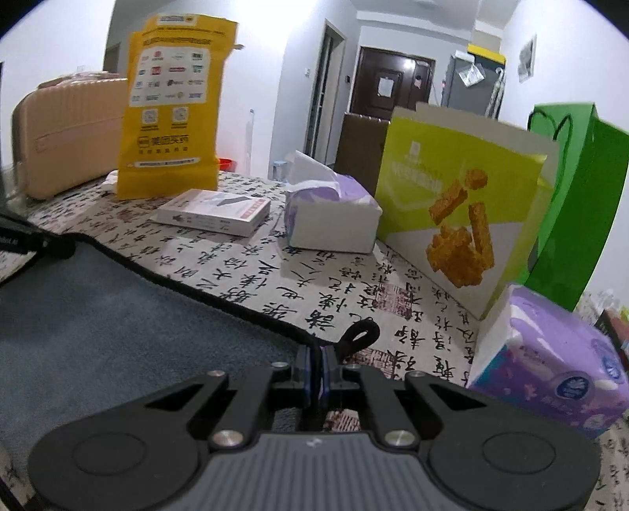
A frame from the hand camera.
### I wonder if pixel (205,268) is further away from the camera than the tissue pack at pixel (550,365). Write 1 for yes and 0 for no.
1

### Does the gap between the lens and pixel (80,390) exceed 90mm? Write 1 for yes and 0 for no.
1

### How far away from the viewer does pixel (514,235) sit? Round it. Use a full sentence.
Pixel (514,235) is at a depth of 22cm.

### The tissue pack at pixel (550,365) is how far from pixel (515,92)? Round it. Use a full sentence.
Measured point to point, pixel (515,92) and the tissue pack at pixel (550,365) are 252cm apart.

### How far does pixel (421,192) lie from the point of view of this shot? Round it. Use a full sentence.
From where the picture was taken, pixel (421,192) is about 31cm away.

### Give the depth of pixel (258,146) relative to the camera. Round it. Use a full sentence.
Pixel (258,146) is at a depth of 262cm.

